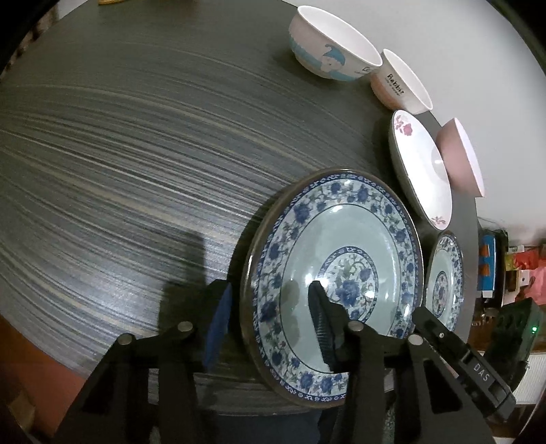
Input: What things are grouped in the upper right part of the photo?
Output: White and pink bowls or cups, and a white oval dish
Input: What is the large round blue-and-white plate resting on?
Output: The plate is on a dark surface with a striped, wood-like grain.
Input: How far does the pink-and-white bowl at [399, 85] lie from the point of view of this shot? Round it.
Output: 0.19 m.
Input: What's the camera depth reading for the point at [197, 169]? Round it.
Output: Somewhere near 0.13 m.
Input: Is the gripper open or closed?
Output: The gripper is open, with its black fingers spread apart.
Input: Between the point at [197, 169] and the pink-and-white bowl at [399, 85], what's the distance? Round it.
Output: About 0.27 m.
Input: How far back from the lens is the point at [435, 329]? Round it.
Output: Around 0.13 m.
